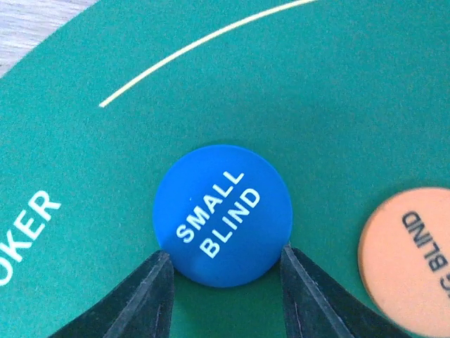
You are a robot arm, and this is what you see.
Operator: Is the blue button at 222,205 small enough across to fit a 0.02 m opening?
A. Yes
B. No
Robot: B.
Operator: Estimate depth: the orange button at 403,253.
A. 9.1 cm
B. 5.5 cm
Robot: A.
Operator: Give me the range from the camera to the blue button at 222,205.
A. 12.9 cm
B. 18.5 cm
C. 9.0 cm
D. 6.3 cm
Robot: C.
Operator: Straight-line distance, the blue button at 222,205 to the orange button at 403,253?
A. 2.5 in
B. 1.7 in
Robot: A.
